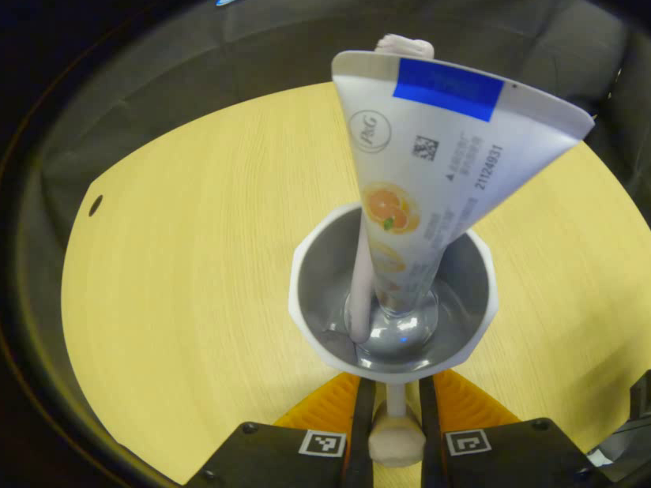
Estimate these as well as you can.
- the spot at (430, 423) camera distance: 0.061 m
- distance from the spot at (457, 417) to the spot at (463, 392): 0.018 m
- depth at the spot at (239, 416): 0.142 m
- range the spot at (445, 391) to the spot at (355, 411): 0.039 m
